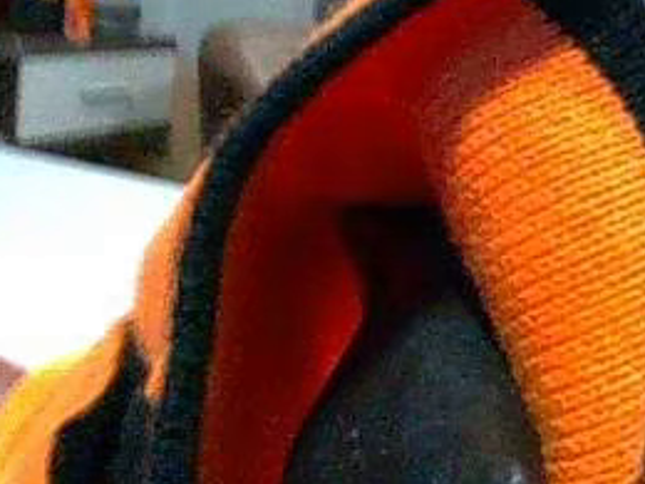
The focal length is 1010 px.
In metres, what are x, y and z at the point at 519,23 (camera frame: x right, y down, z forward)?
(0.013, -0.014, 0.064)

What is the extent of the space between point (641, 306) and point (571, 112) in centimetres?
1.3

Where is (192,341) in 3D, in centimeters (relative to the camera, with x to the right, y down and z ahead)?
(-0.9, 0.7, 7.4)

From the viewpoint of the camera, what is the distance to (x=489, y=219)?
0.212 feet

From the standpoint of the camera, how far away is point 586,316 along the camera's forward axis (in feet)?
0.201

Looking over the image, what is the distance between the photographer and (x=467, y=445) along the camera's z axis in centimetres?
5.7

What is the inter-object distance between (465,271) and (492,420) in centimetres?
1.4

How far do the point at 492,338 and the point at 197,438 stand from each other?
0.024 meters

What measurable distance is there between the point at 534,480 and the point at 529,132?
0.84 inches

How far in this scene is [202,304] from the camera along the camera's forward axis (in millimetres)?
73

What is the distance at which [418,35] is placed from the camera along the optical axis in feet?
0.220

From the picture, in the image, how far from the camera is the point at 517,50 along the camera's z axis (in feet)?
0.210

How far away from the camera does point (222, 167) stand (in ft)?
0.226

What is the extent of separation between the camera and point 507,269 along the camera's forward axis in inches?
2.50

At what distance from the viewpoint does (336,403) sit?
0.066m

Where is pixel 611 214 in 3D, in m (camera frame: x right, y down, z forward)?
(0.018, -0.002, 0.062)
